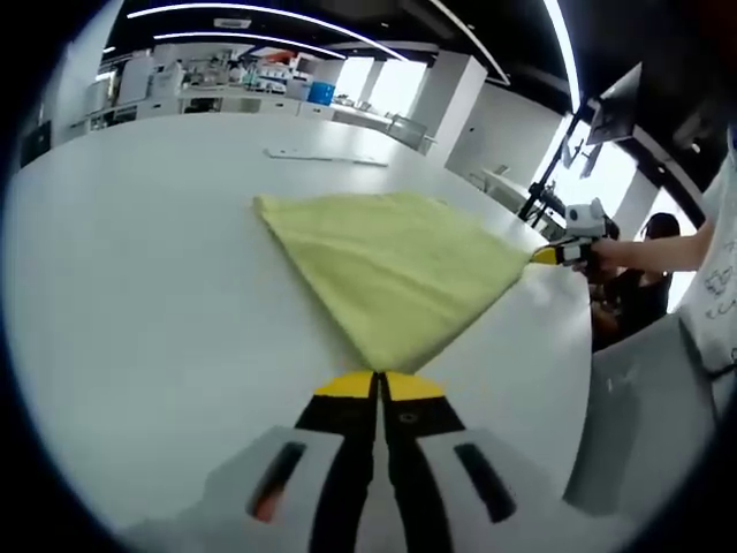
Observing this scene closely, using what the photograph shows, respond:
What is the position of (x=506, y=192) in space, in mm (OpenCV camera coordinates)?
(1349, -822, 2197)

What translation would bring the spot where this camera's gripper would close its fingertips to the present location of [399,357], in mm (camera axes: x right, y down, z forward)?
(17, 6, 27)

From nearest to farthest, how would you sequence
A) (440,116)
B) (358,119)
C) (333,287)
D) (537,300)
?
(333,287), (537,300), (358,119), (440,116)

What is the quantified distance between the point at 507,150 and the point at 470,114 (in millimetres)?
1142

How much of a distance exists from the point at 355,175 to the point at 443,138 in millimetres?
4359

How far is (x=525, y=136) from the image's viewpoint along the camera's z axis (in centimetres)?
355.5

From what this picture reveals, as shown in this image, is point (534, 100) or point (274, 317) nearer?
point (274, 317)

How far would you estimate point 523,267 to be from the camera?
1.175 ft

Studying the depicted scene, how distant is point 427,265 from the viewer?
0.25m

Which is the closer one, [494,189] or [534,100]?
[494,189]

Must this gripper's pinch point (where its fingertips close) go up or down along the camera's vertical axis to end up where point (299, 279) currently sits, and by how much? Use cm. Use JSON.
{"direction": "up", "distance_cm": 4.4}

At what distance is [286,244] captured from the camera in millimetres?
191

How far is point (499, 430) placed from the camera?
4.97 inches

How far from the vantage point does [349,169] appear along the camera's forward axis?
42.1 cm

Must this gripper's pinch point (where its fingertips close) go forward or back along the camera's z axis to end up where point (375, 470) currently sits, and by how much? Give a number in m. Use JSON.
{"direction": "back", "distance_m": 0.032}

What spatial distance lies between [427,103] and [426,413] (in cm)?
480.9

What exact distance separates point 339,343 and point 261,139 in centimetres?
48.6

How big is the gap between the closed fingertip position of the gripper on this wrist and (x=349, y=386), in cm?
2.8

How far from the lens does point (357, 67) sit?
193.69 inches

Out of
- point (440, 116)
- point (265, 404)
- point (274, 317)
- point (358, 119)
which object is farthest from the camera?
point (440, 116)

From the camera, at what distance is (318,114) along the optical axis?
2.04 m

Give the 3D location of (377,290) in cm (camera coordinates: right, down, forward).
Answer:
(0.0, 1.5, 19.2)

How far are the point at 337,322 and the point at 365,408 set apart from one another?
0.08 metres

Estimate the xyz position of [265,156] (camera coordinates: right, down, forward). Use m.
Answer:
(-0.195, -0.201, 0.356)

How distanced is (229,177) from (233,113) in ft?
2.18

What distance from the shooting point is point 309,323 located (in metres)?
0.15

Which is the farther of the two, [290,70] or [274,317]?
[290,70]
